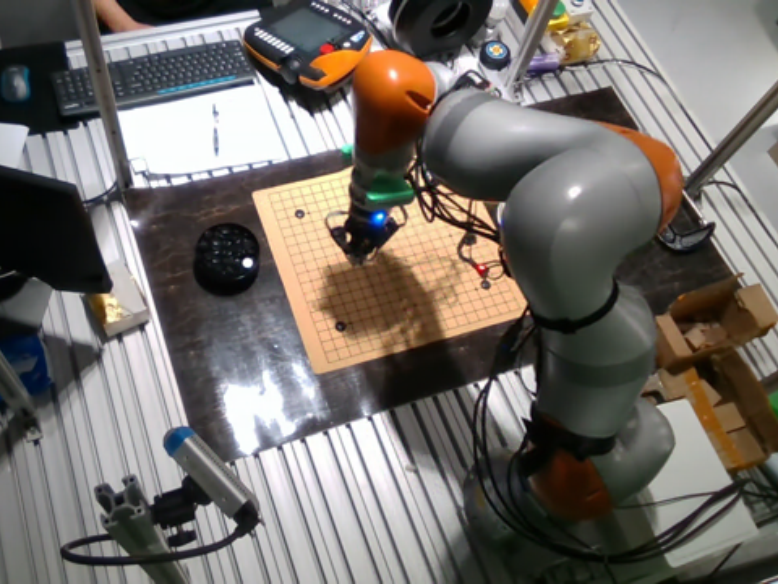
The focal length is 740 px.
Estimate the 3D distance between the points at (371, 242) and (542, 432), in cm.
51.3
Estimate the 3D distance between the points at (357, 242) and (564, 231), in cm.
60.8
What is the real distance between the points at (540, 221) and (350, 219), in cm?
55.9
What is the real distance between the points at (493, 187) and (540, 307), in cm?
17.0
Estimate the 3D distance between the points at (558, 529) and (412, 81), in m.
0.65
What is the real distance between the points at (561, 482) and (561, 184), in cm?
39.9
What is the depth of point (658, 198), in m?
0.79
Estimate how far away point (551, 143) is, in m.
0.88
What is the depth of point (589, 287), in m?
0.80
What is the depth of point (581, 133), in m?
0.86
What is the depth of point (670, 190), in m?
0.79
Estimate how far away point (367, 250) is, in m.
1.38
